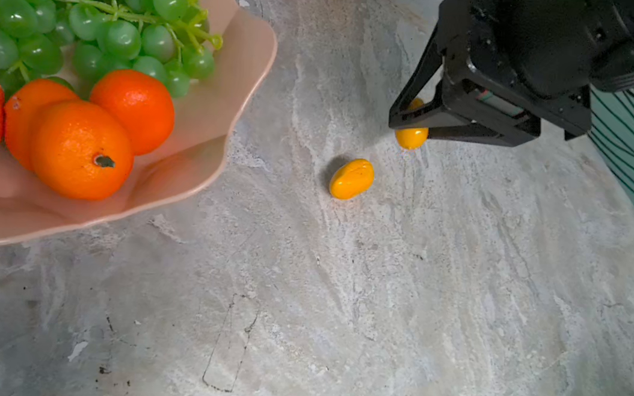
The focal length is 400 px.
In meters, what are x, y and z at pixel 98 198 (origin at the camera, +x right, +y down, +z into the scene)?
(-0.103, 0.001, 0.188)

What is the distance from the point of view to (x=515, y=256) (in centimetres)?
36.2

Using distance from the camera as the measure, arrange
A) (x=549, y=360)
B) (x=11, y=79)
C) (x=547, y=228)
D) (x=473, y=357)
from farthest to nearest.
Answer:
(x=547, y=228), (x=549, y=360), (x=473, y=357), (x=11, y=79)

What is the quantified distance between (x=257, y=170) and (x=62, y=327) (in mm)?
150

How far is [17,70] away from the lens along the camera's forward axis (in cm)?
22.2

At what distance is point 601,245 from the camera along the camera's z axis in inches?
16.48

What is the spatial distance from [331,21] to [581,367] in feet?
1.162

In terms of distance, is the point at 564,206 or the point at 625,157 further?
the point at 625,157

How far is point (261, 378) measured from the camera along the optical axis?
0.764ft

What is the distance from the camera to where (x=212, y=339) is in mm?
231

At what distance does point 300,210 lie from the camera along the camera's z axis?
0.955 ft

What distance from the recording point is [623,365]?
36.6 cm

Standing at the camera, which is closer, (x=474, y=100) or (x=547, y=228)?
(x=474, y=100)

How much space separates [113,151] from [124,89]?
0.123 ft

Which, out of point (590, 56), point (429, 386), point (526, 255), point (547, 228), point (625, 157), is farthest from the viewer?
point (625, 157)

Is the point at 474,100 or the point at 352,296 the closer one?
the point at 474,100

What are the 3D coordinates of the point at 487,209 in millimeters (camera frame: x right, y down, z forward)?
(152, 12, 371)

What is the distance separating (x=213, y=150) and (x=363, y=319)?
147 mm

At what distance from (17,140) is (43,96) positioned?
23 mm

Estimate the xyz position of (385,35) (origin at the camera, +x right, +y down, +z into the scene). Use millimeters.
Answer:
(63, -139, 405)

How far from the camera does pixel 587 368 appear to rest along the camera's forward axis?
34.6 cm

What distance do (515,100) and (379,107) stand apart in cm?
15.7

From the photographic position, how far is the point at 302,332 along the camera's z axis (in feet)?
0.836
